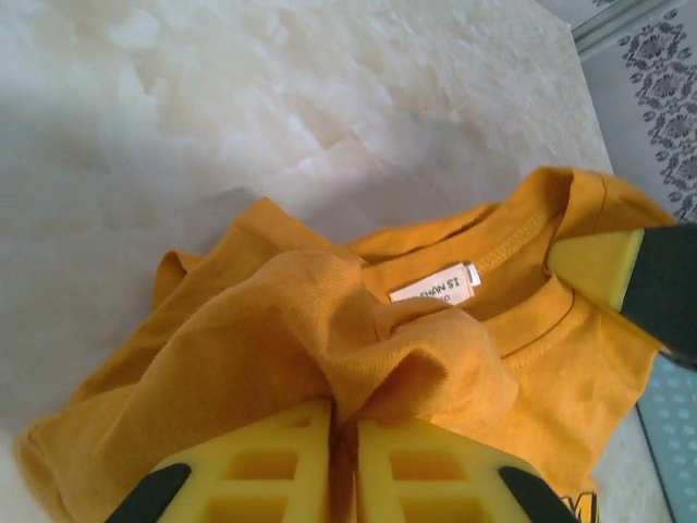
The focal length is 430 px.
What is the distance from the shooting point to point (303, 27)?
0.26 metres

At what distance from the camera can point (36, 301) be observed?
5.58 inches

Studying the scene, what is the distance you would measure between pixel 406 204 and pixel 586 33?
22.10 inches

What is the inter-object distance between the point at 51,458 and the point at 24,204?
84 millimetres

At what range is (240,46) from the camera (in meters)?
0.22

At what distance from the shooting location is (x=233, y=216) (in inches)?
7.73

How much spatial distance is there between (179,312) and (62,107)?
91mm

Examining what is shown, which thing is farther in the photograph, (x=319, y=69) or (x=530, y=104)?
(x=530, y=104)

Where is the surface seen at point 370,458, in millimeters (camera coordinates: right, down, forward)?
(5, 30, 67)

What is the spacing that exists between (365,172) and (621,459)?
13.92 inches

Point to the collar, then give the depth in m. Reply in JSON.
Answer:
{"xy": [523, 233], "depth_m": 0.202}

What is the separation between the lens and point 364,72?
0.28 metres

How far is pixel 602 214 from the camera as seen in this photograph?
19.3 cm

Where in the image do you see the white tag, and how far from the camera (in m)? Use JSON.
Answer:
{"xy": [436, 286], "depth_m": 0.193}

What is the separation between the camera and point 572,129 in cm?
50.8

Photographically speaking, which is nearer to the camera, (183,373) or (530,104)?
(183,373)

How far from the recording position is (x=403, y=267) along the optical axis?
19.3cm

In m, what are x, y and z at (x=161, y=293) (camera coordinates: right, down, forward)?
(-0.069, 0.011, 0.164)

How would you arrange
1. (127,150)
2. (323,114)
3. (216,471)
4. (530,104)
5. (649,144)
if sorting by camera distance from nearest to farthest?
1. (216,471)
2. (127,150)
3. (323,114)
4. (530,104)
5. (649,144)
